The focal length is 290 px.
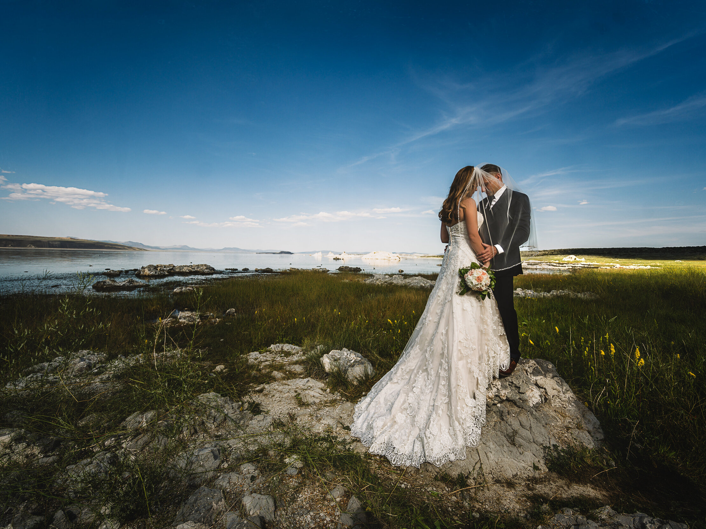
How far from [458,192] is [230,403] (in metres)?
3.63

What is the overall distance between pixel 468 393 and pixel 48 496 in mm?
3333

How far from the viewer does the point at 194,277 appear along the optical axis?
21161 mm

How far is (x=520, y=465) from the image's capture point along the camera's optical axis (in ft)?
8.39

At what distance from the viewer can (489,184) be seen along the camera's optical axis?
128 inches

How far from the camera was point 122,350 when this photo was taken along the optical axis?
543 centimetres

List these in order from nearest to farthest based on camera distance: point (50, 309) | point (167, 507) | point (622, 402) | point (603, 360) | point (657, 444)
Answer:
point (167, 507) < point (657, 444) < point (622, 402) < point (603, 360) < point (50, 309)

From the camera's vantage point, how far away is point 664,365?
11.0ft

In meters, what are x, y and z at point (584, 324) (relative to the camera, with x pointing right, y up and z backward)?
(4.82, -1.26, -6.10)

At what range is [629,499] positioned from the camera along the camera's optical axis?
2141mm

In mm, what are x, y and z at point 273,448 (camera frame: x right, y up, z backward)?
(-743, -1723, -2682)

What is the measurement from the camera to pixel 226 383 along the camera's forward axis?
4107 millimetres

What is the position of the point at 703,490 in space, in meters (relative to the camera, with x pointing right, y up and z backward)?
(2.62, -1.69, -2.20)

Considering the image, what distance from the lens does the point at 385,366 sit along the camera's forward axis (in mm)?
4600

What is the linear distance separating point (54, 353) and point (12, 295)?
8609mm

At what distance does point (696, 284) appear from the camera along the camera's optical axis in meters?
10.1

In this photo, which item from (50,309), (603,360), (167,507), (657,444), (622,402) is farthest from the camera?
(50,309)

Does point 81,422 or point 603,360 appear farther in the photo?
point 603,360

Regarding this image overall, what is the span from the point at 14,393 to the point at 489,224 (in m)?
5.83

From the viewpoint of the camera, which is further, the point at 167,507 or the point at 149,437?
the point at 149,437

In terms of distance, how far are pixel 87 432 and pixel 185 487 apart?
1402mm

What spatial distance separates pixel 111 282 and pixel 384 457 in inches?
734

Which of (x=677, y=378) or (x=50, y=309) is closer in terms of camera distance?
(x=677, y=378)
